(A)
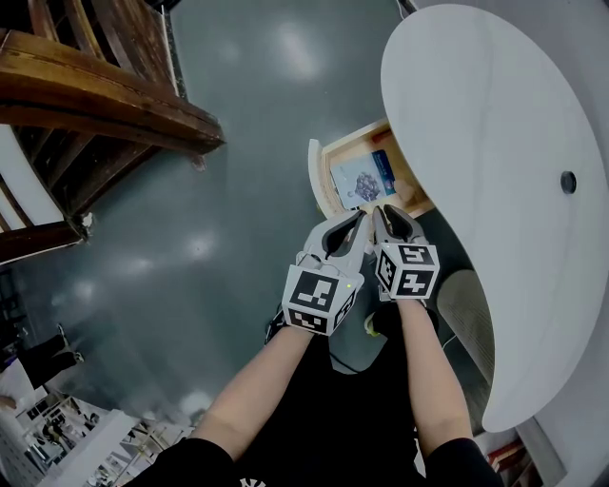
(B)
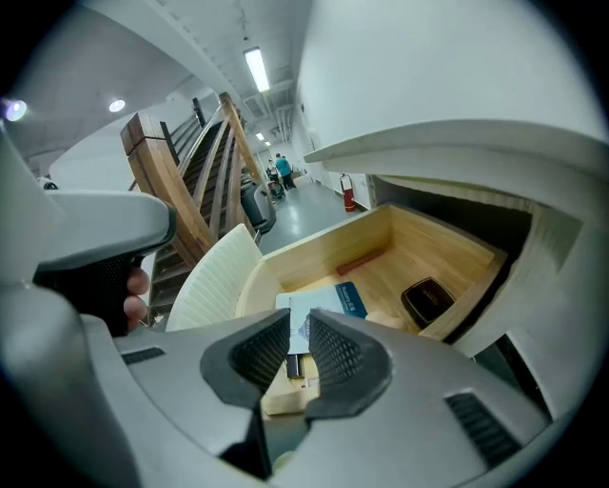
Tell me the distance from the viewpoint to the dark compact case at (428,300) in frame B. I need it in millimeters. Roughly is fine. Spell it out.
one hundred sixty-five millimetres
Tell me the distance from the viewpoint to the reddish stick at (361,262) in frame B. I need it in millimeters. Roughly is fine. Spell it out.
two hundred eighty-three millimetres
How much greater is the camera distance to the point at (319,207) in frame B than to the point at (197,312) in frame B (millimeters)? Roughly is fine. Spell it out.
two thousand one hundred ninety-six millimetres
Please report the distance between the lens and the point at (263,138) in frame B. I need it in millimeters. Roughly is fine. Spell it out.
three thousand nine hundred forty-seven millimetres
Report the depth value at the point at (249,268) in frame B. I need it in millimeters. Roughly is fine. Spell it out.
two hundred twenty-eight millimetres
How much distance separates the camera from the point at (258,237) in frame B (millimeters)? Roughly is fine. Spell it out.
one thousand nine hundred seventy-eight millimetres
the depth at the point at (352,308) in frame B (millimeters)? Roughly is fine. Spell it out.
two hundred fourteen millimetres
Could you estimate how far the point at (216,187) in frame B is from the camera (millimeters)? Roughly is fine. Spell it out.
one thousand seventy-three millimetres
